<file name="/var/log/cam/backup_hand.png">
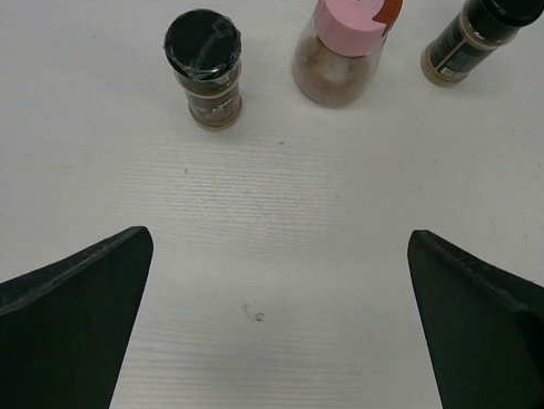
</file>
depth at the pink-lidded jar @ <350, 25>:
9.2 in
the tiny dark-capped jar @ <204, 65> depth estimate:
9.0 in
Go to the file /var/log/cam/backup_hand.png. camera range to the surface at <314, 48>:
11.1 in
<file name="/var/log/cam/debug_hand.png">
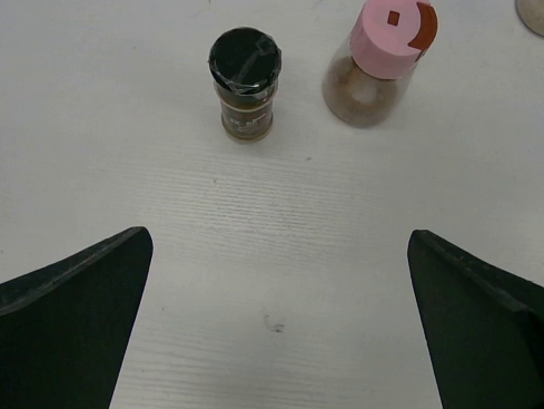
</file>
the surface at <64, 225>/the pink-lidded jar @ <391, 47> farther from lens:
the surface at <64, 225>
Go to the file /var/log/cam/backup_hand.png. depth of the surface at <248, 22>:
13.4 in
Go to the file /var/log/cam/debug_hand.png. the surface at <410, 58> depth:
9.7 in
